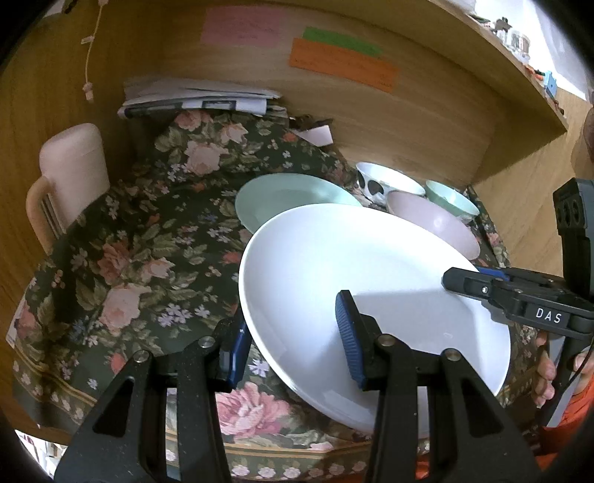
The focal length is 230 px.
Guess how far the floral cloth at (148, 260) is from the lens.

Around 20.2 centimetres.

what is distance of pixel (206, 123) to the camera

It's roughly 26.4 centimetres from the lens.

How much distance separates the camera from the large white plate at (371, 282)?

The camera is 15.5 centimetres from the large white plate at (371, 282).

Point to the mint plate.

(290, 196)

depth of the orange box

I can't find the orange box in this picture.

Locate a pink bowl with one point.

(434, 222)

